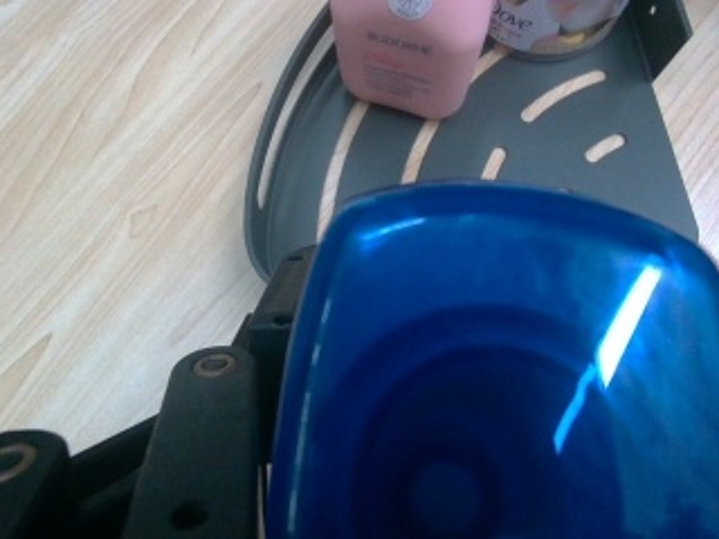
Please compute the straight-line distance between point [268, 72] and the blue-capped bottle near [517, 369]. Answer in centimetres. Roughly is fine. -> around 26 cm
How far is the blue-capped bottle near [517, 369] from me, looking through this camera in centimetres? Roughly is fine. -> around 7 cm
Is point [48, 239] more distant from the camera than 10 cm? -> yep
